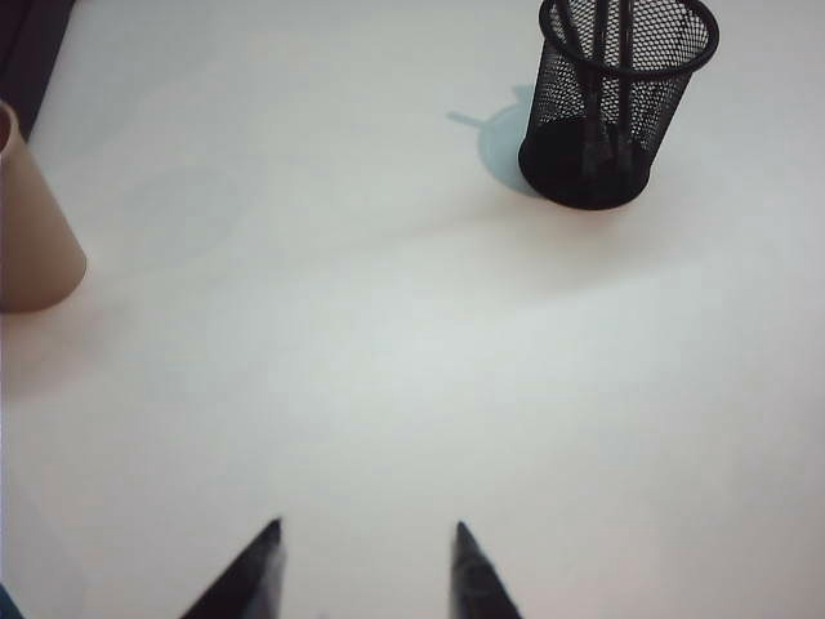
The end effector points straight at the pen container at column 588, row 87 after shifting 8.9 cm to the right and 3.5 cm up.
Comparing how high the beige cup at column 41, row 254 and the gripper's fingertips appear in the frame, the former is higher.
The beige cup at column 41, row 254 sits 27.7 cm from the gripper's fingertips.
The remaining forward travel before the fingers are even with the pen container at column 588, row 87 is 24.7 cm.
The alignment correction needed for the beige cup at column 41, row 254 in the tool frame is 18.3 cm to the left and 3.8 cm down.
